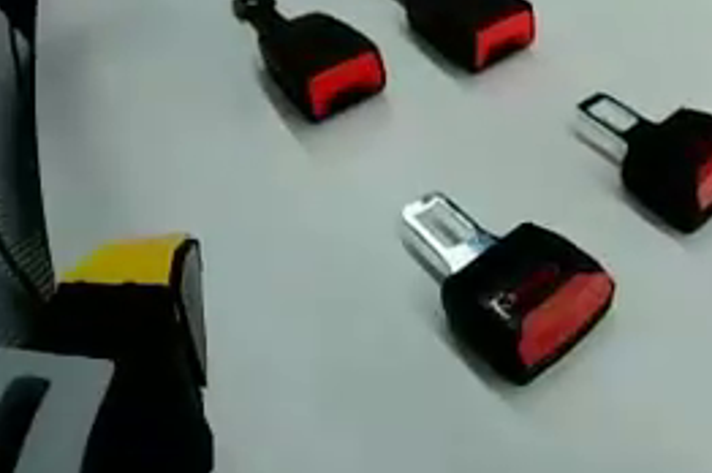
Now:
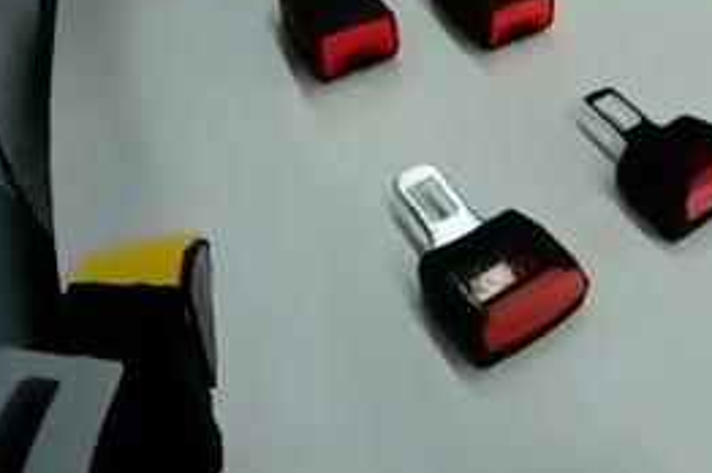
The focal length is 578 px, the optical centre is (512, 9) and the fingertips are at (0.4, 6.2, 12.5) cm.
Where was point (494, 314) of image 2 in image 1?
[527, 328]
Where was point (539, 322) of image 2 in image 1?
[572, 330]
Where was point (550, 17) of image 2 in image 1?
[532, 33]
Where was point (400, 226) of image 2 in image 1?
[415, 256]
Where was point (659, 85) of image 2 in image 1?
[648, 84]
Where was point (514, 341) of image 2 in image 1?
[550, 353]
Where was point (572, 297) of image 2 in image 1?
[600, 301]
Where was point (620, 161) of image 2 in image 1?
[624, 163]
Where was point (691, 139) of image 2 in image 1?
[691, 132]
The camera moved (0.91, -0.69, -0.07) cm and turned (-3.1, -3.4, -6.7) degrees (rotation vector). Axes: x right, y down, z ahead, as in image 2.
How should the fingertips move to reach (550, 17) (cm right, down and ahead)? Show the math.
In image 1: (532, 33)
Lens distortion: too large to triangulate
Depth by eye: about 35.1 cm
Right of the camera = (x - centre x) * depth / focal length = (550 - 512) * 35.1 / 578 = 2.3 cm
Down from the camera = (y - centre y) * depth / focal length = (17 - 9) * 35.1 / 578 = 0.5 cm
From the fingertips = (right, down, depth) - fingertips = (2.3, 0.5, 35.1) - (0.4, 6.2, 12.5) = (1.9, -5.7, 22.6) cm
If I closed now, would that point be between the fingertips? no
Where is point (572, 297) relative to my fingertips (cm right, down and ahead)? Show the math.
In image 1: (600, 301)
Lens distortion: noticeable, but triangulation still works here
Without the rotation = (600, 301) rotated by (3.1, 3.4, 6.7) degrees = (600, 275)
Disparity in x = 600 - 572 = 28 px
Pixels from centre = 600 - 512 = 88 px
Depth = (focal length * move right - pixels from centre * move ahead) / disparity = (578 * 0.91 - 88 * (-0.07)) / 28 = (525.98 - (-6.16)) / 28 = 532.14 / 28 = 19.0 cm
Right of the camera: about 2.2 cm
Down from the camera: about 10.4 cm
From the fingertips = (right, down, depth) - fingertips = (2.2, 10.4, 19.0) - (0.4, 6.2, 12.5) = (1.8, 4.2, 6.5) cm
If I closed now, would that point be between the fingertips? no
